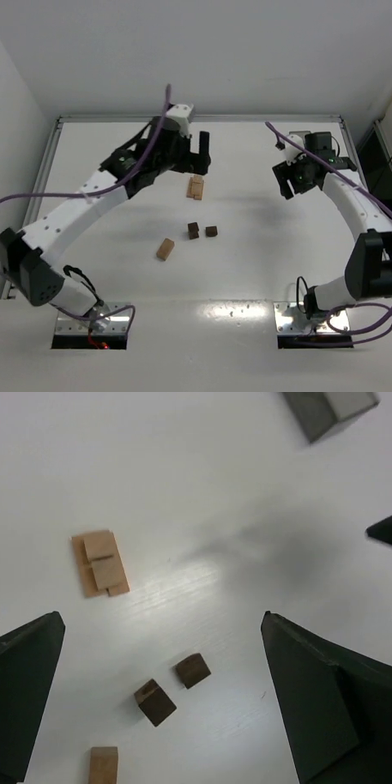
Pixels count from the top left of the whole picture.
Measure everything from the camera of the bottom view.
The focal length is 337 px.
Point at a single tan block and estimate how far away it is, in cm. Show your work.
Location: (103, 767)
Edges: (89, 765), (118, 765)
Span in the image = 118 - 89 = 29 px
Actual span ≈ 3.1 cm
Depth = focal length * actual span / span in the image = 337 * 3.1 / 29 = 36.0 cm
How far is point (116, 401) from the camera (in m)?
0.46
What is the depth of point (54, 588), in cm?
40.9
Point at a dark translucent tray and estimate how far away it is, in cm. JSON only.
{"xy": [322, 402], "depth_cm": 49.3}
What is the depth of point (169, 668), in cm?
42.3
